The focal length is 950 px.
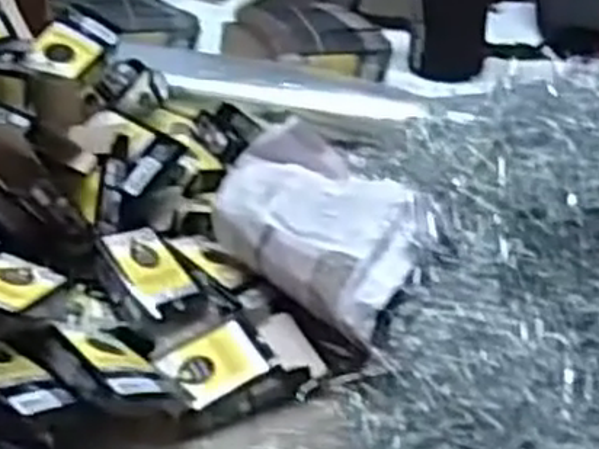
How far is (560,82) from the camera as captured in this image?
2.227ft

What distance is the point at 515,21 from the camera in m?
1.15

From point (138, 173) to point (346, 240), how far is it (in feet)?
0.56

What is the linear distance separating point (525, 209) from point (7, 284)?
32.6cm

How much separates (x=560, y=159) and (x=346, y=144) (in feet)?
0.80

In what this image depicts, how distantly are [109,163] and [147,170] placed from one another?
2.8 centimetres

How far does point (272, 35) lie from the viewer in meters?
0.95

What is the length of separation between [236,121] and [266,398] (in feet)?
0.94

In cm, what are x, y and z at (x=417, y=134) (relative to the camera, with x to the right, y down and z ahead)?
(8.6, -6.6, 68.9)

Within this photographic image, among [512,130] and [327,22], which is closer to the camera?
[512,130]

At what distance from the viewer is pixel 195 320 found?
25.20 inches

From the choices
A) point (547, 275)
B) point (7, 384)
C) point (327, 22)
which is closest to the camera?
point (7, 384)

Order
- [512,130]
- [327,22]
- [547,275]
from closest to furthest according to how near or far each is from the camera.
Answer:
1. [547,275]
2. [512,130]
3. [327,22]

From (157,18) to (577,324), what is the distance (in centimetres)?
56.4

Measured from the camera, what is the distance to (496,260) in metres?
0.60

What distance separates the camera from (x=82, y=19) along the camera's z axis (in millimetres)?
783

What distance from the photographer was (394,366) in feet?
1.88

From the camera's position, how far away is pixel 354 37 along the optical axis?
0.94 metres

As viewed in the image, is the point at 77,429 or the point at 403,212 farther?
the point at 403,212

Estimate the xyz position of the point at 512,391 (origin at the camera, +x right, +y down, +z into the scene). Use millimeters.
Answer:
(121, 94, 559)

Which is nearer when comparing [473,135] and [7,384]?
[7,384]

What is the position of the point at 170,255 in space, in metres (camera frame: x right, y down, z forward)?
(-0.090, 0.021, 0.668)

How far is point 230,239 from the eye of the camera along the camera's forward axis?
66.7 centimetres
